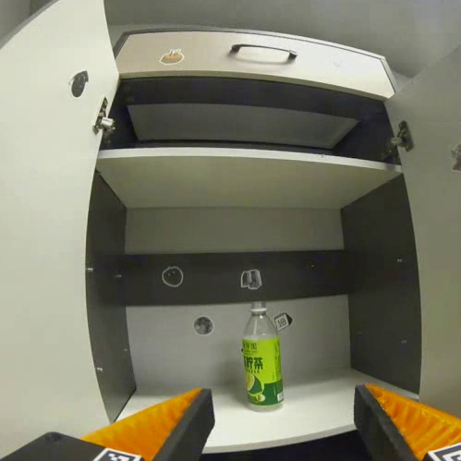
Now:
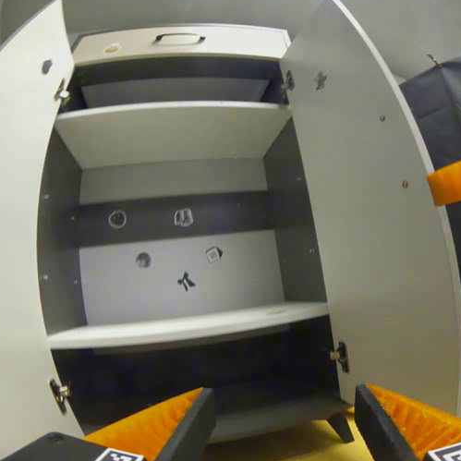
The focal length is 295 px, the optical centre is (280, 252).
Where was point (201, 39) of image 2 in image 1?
[291, 58]
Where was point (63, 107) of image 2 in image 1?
[106, 140]
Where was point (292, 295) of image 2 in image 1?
[358, 363]
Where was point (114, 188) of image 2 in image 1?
[166, 236]
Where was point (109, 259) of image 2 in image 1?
[162, 321]
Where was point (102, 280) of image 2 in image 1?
[153, 344]
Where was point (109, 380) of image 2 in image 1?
hidden
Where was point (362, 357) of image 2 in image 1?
hidden
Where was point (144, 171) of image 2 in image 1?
[205, 218]
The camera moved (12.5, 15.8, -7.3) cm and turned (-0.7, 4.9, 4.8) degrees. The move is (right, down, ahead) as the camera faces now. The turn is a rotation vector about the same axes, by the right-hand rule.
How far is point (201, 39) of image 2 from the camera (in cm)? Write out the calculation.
Same point in image 1: (291, 58)
Lens distortion: too large to triangulate
Estimated depth: about 49.1 cm
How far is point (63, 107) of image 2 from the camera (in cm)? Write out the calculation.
Same point in image 1: (106, 140)
Lens distortion: too large to triangulate
Estimated depth: about 40.0 cm
